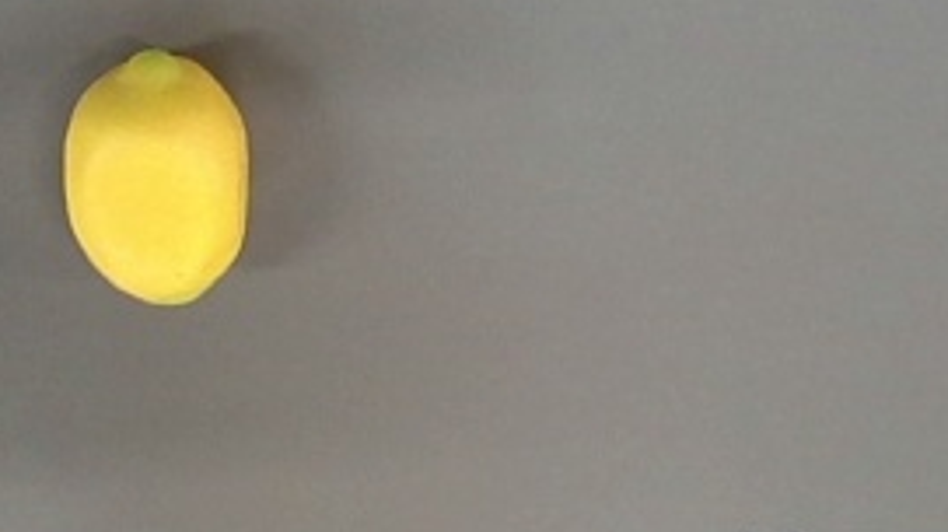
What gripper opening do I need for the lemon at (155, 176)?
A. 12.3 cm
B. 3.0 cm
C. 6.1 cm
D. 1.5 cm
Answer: C
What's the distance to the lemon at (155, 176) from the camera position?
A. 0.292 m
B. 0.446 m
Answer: B
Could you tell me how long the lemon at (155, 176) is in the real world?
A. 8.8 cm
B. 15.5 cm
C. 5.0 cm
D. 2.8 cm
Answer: A
